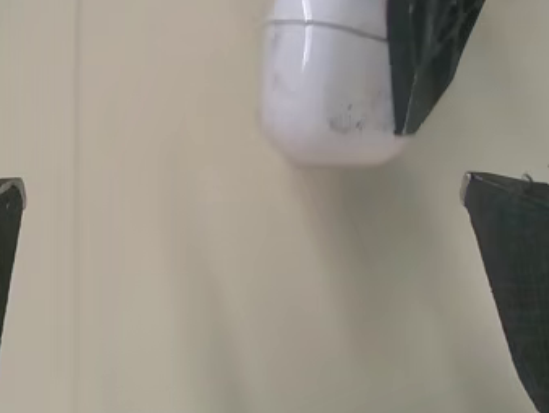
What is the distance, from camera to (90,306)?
0.28 m

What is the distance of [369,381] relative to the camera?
8.25 inches

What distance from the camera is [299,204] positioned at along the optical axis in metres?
0.25

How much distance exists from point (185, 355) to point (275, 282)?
0.04 metres

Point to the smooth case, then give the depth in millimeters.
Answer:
(328, 70), 148 millimeters

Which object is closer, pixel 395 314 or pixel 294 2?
pixel 294 2

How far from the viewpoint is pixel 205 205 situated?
0.28 meters

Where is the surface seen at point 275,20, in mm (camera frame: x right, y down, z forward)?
(0, -46, 156)

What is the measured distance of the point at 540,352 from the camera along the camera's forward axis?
87 millimetres

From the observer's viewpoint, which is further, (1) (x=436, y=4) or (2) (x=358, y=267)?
(2) (x=358, y=267)

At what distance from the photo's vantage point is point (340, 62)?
0.491 ft

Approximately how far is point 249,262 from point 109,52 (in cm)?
18.1

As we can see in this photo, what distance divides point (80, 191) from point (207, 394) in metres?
0.14

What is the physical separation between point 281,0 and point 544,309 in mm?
100

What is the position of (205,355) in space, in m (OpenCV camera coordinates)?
(-0.026, 0.055, 0.244)

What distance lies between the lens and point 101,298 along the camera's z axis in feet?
0.92

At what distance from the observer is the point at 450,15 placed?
0.15 metres
